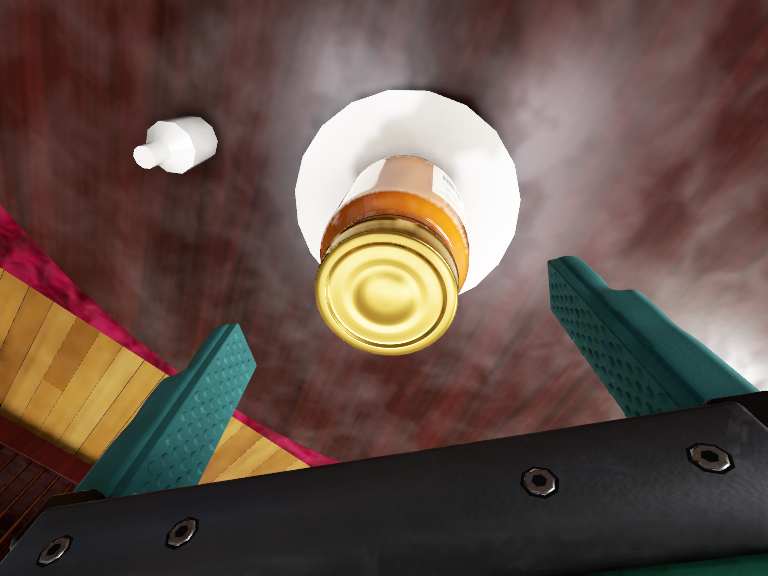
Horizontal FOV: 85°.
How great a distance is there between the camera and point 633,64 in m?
0.223

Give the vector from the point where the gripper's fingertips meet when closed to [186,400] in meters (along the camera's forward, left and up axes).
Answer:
(-0.036, 0.057, -0.021)

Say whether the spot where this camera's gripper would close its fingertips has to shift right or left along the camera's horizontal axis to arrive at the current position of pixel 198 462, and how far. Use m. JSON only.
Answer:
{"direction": "left", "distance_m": 0.054}

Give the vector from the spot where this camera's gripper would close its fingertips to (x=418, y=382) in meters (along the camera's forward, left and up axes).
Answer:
(0.195, -0.026, -0.068)

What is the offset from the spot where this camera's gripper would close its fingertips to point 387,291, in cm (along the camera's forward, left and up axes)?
(1.7, 0.1, 0.9)

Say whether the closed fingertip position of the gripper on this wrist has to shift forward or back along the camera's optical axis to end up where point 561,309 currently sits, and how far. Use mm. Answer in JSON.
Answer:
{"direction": "back", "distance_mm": 18}

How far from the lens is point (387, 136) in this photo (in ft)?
0.794

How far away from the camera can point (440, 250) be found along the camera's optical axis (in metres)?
0.162

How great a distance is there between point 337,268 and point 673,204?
0.714ft

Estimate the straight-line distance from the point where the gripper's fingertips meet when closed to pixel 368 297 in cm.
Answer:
2.3

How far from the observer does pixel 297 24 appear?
232 mm

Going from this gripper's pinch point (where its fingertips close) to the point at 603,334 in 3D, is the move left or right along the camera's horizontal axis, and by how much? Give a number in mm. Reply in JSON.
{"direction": "right", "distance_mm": 51}

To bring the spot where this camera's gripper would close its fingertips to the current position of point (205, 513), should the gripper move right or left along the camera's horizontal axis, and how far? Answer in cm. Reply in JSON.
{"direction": "left", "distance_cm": 2.9}

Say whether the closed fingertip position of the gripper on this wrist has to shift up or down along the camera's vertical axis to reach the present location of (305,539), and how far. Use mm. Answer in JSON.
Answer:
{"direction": "down", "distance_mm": 23}

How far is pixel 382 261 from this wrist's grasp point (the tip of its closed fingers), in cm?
2.4

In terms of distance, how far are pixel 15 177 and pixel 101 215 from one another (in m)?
0.062

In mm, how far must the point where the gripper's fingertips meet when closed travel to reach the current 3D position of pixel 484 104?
155

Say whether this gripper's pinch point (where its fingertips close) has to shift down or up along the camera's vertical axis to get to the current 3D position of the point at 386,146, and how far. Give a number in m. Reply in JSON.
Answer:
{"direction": "up", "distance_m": 0.093}

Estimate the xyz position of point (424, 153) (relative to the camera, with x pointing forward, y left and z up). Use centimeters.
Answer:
(24.4, -2.4, 7.8)

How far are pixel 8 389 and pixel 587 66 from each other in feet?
4.870
